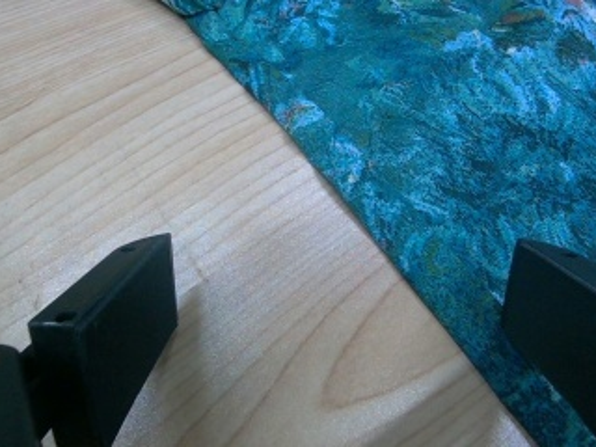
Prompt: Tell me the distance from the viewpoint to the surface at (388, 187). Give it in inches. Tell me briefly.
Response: In camera coordinates, the surface at (388, 187) has a depth of 4.6 in.

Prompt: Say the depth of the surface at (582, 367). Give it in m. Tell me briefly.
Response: In this image, the depth of the surface at (582, 367) is roughly 0.067 m.

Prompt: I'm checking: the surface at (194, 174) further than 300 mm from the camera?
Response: no

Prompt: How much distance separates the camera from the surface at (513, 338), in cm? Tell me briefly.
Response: The estimated depth of the surface at (513, 338) from the camera is 9.5 cm.

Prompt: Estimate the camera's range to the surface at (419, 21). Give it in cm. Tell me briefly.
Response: The z-distance from the camera to the surface at (419, 21) is 15.5 cm.

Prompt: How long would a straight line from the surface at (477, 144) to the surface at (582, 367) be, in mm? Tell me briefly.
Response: The distance of the surface at (477, 144) from the surface at (582, 367) is about 77 mm.

